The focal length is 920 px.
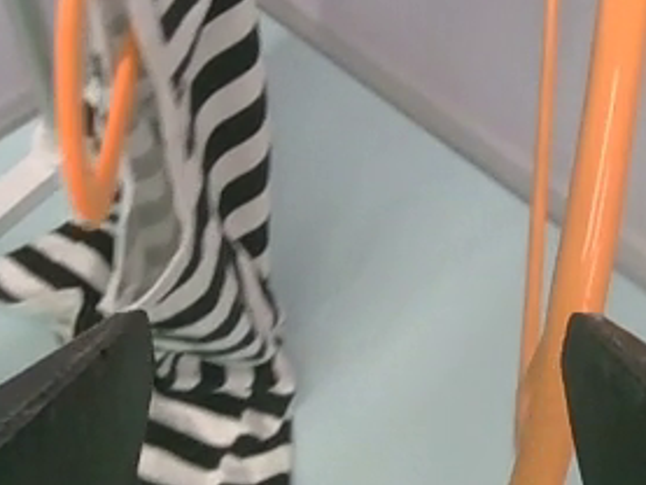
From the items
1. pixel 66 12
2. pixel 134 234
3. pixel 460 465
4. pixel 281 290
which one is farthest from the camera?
pixel 281 290

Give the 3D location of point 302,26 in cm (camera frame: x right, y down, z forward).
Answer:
(-1.9, -20.1, 84.7)

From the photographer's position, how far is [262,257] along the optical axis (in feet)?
1.964

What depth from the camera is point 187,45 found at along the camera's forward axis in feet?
1.386

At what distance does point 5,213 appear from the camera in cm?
70.4

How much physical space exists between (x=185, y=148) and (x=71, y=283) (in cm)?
31.9

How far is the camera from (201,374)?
559 millimetres

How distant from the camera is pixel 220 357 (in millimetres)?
481

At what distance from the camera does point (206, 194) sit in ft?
1.259

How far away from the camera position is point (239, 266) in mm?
465

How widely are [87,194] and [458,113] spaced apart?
21.14 inches

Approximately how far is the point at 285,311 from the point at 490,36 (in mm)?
260

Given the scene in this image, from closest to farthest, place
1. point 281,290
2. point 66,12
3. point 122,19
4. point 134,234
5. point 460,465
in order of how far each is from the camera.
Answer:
point 66,12 → point 122,19 → point 134,234 → point 460,465 → point 281,290

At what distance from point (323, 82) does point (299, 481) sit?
0.360 metres

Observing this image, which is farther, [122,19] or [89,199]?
[122,19]

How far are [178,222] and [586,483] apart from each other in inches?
9.77

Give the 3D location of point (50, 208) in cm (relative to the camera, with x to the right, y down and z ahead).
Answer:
(-21.4, -2.7, 72.4)

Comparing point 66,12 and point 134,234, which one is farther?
point 134,234

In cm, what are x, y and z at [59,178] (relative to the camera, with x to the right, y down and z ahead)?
(-20.8, -5.1, 73.1)

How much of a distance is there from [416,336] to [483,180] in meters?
0.157

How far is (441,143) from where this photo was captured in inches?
30.00

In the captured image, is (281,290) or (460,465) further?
(281,290)

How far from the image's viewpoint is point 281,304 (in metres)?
0.676
